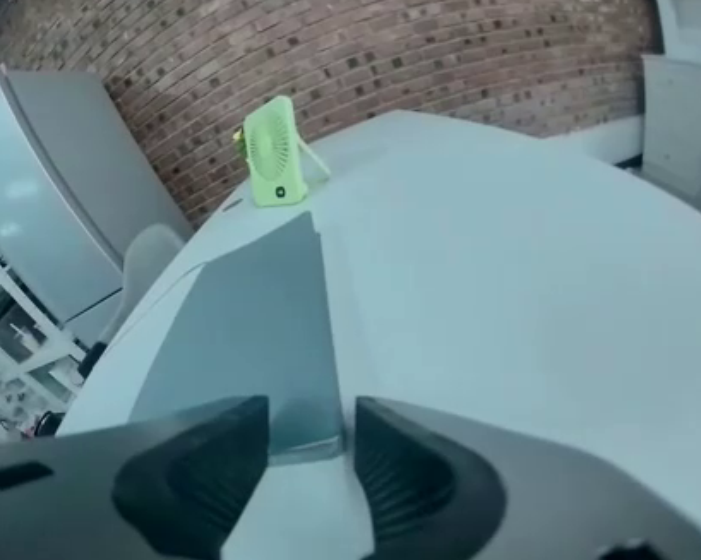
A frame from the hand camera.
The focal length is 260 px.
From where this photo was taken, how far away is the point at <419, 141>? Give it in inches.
17.0in
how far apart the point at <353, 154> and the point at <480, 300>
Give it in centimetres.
45.5cm
